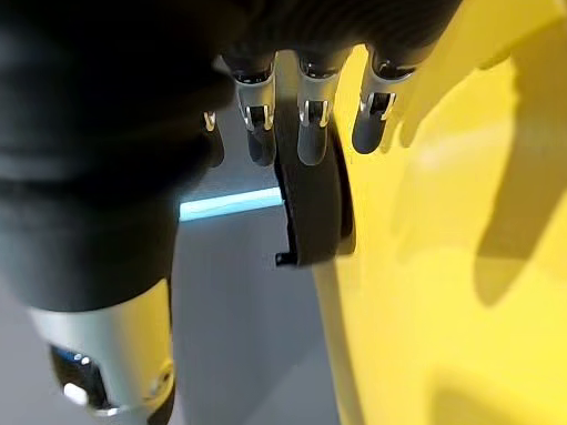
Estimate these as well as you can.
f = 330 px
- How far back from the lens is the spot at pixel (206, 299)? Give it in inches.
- 32 in or so.
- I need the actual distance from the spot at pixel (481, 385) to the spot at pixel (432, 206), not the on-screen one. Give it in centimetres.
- About 10 cm apart.
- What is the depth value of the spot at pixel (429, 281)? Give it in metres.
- Its depth is about 0.21 m.
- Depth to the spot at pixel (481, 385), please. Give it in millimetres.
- Estimated at 178 mm.
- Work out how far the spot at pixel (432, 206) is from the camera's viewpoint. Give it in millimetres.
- I'd say 198 mm.
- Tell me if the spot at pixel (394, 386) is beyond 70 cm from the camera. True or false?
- false
